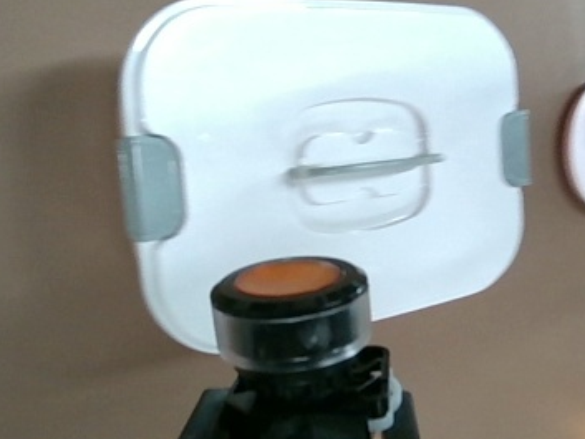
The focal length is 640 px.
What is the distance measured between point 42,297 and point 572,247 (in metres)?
0.623

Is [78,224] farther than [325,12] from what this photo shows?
Yes

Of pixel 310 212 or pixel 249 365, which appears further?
pixel 310 212

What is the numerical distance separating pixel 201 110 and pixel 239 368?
0.981ft

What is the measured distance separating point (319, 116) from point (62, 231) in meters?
0.234

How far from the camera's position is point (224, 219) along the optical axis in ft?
1.405

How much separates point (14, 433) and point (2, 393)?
3.5 centimetres

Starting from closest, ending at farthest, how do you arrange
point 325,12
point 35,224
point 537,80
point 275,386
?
1. point 275,386
2. point 325,12
3. point 35,224
4. point 537,80

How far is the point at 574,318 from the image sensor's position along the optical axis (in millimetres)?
814

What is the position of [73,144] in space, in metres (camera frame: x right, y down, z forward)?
(-0.175, -0.060, 0.531)

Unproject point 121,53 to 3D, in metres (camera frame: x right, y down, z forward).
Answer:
(-0.140, -0.137, 0.540)

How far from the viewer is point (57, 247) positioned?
0.532 metres

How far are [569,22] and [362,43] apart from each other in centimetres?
43.8

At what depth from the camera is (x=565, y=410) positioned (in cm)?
82.1

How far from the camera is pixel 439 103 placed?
49.9 centimetres

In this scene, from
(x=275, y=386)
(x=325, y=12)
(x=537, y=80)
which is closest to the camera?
(x=275, y=386)

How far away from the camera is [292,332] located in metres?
0.130

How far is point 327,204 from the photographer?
46.3cm

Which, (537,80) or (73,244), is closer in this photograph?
(73,244)

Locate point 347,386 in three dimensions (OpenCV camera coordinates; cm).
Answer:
(1.2, 3.6, 13.9)

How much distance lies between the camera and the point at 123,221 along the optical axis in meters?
0.553

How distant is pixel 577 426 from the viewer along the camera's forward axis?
83.4cm

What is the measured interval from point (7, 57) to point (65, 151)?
0.082m
